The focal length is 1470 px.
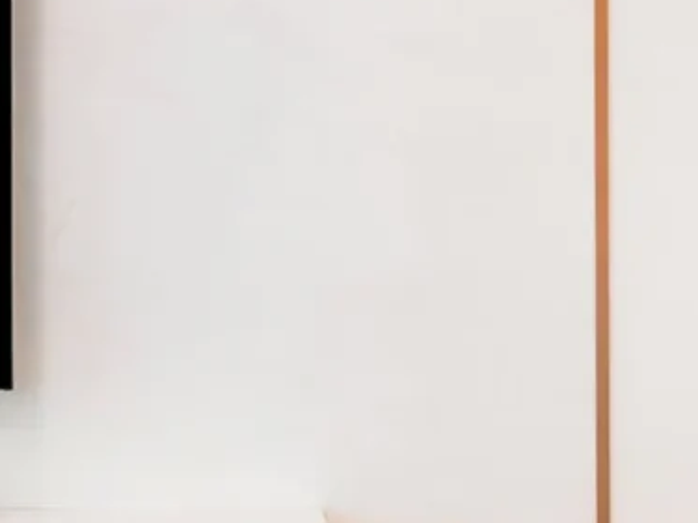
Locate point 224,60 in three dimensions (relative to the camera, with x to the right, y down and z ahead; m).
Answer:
(-0.17, -0.27, 2.01)

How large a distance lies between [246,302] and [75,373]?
254mm

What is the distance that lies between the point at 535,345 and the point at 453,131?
12.3 inches

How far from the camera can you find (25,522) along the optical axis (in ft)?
5.91

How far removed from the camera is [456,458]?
6.58 ft

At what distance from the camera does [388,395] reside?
201 cm

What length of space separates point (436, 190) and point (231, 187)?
0.28 meters

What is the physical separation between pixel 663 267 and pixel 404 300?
1.16 feet

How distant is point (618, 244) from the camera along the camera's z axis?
204 cm

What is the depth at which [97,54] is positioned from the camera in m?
2.00

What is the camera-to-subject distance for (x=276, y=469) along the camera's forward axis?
6.52ft

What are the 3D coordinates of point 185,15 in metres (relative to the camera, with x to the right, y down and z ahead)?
(-0.22, -0.34, 2.01)

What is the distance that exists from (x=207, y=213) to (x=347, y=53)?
290 millimetres

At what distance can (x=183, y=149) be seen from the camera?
200cm

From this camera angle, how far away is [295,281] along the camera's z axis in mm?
2005

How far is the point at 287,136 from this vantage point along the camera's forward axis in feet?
6.60

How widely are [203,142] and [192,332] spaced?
26cm

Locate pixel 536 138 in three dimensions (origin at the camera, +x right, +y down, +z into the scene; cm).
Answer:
(25, -17, 204)
